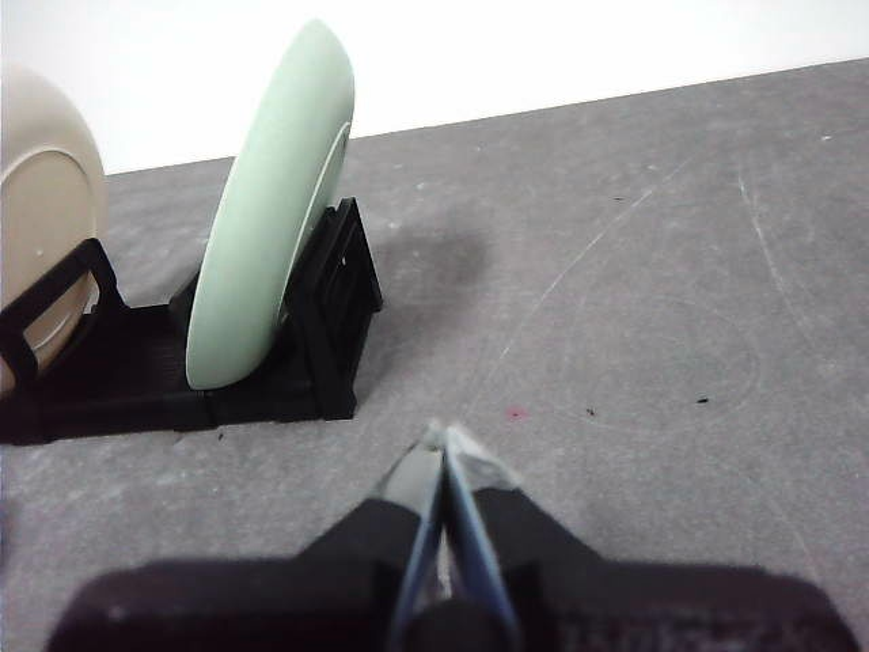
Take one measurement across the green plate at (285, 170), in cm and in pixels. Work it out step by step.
Physical size ≈ 17.7 cm
Opposite edges: (198, 388), (339, 43)
Apparent size = √((339 − 198)² + (388 − 43)²) = 373 px
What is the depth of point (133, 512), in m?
0.296
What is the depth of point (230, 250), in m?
0.237
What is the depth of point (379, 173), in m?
0.639
